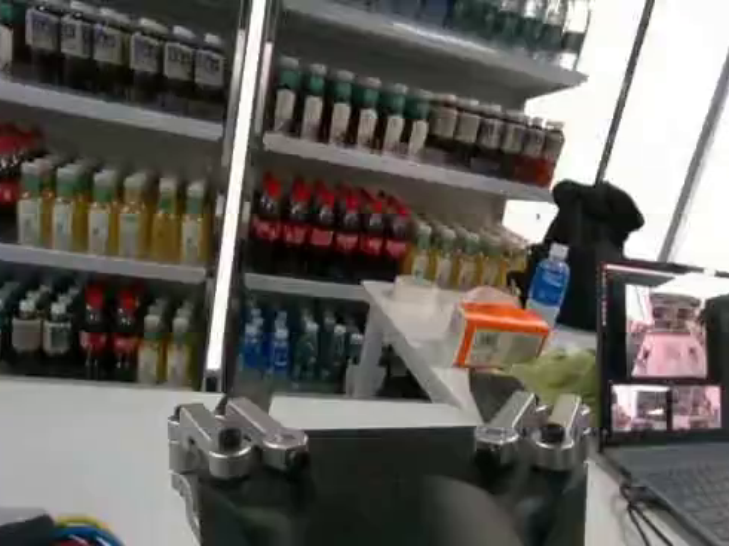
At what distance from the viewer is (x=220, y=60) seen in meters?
1.188

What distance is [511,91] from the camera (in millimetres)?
1652

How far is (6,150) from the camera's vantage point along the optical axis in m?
1.124

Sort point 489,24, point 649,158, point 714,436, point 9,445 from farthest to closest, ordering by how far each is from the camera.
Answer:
point 649,158 → point 489,24 → point 714,436 → point 9,445

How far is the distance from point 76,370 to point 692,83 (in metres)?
2.577

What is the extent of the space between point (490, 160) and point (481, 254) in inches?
10.72

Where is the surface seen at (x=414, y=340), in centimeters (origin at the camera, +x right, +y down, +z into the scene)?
(9.0, 12.1, 87.9)

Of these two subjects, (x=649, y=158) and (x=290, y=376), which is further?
(x=649, y=158)

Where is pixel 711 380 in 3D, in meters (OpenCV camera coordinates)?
(0.478, 0.148, 0.667)

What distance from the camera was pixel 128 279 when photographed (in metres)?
1.373

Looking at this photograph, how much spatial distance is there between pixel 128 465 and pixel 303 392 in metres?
0.986

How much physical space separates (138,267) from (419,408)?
33.82 inches

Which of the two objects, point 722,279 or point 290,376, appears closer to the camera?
point 722,279

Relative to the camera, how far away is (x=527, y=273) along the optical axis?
123.3 centimetres

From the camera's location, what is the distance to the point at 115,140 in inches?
57.15

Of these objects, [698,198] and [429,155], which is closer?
[429,155]

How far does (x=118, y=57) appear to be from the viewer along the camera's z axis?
1134 mm

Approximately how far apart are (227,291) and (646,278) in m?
0.853

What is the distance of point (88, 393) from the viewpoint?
0.508 meters

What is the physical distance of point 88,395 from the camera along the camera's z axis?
1.655ft

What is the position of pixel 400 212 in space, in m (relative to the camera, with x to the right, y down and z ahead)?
(0.102, -0.171, 1.413)

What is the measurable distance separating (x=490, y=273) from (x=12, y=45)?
1313mm

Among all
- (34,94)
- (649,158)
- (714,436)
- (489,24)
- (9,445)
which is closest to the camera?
(9,445)
